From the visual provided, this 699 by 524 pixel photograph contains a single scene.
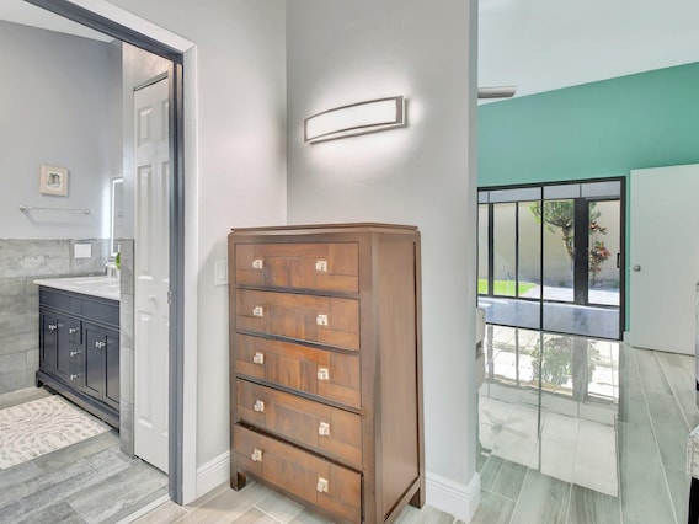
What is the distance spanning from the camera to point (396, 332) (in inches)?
64.9

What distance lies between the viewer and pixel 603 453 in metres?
2.22

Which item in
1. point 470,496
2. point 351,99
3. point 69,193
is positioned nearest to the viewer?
point 470,496

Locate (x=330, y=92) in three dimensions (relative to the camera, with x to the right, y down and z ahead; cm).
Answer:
(-11, -96, 215)

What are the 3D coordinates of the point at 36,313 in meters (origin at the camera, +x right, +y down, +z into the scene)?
(-2.76, 0.45, 3.46)

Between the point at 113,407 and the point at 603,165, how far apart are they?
234 inches

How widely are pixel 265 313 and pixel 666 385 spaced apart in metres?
3.66

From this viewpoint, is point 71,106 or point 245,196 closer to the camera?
point 245,196

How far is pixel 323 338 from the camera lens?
162cm

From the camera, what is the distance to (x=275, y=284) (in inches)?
70.0

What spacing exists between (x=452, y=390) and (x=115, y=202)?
366 cm

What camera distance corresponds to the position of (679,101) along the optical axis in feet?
14.5

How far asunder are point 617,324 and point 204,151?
18.2 feet

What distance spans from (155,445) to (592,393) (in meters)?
3.29

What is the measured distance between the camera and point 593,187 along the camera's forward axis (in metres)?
5.09

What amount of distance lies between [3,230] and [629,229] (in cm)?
665

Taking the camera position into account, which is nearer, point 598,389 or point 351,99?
point 351,99

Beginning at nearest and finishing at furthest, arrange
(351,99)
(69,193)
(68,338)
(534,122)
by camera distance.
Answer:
1. (351,99)
2. (68,338)
3. (69,193)
4. (534,122)

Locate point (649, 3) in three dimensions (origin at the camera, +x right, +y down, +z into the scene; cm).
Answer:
(269, -232, 329)

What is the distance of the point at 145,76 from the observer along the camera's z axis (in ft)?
7.36

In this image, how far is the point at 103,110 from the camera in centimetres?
386

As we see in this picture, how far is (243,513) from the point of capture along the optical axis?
1796 mm

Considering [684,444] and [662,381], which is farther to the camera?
[662,381]
